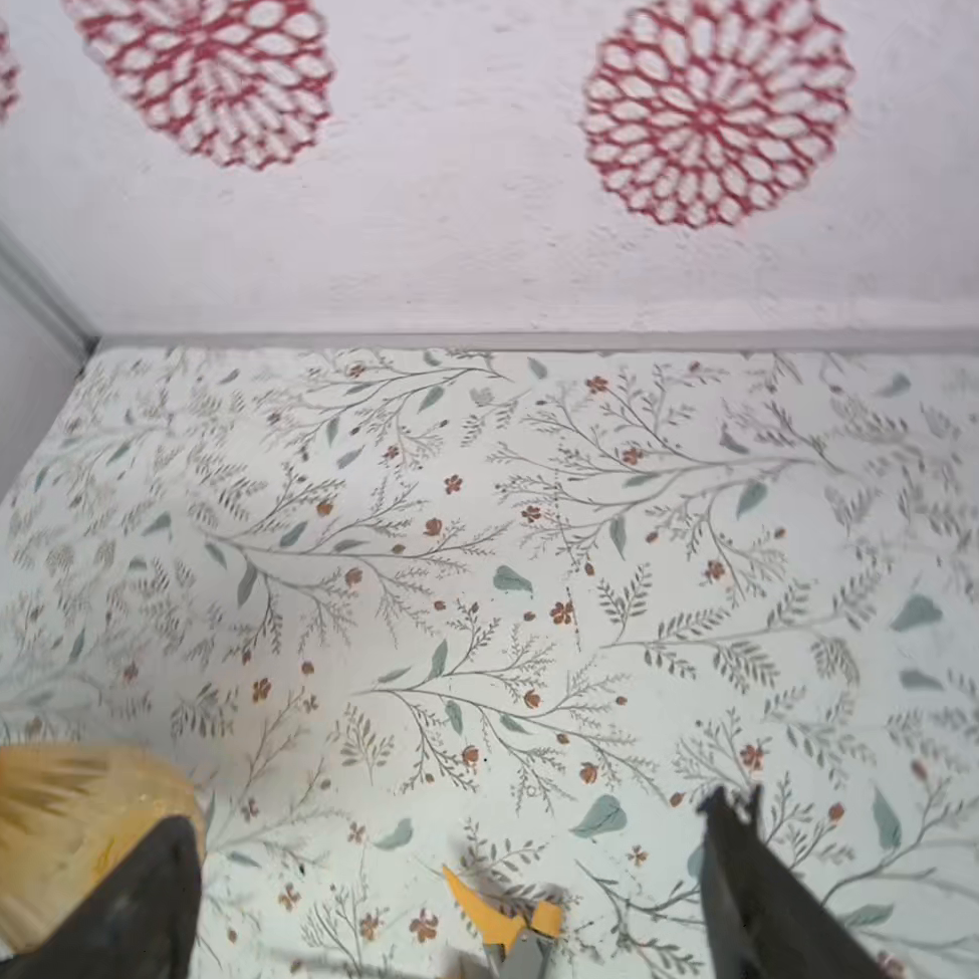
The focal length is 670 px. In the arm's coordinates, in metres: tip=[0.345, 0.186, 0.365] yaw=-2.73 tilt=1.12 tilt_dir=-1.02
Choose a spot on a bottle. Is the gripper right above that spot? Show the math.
Bottle: pixel (33, 817)
Where the gripper would land: (641, 976)
Offset right in the image ~ -0.209 m
Offset up in the image ~ 0.040 m
Image right, in the arm's axes = (cos(yaw), sin(yaw)) = (cos(-2.73), sin(-2.73)) = (-0.916, -0.400)
Image up, in the arm's axes = (-sin(yaw), cos(yaw)) = (0.400, -0.916)
Move = offset right * image right + offset up * image up = -0.209 * (-0.916, -0.400) + 0.040 * (0.400, -0.916) = (0.207, 0.047) m
New position = tip + move = (0.345, 0.186) + (0.207, 0.047) = (0.552, 0.233) m
Length of the move = sqrt(0.207**2 + 0.047**2) = 0.212 m
Lined up (within 0.02 m)? 0.212 >= 0.02, so no
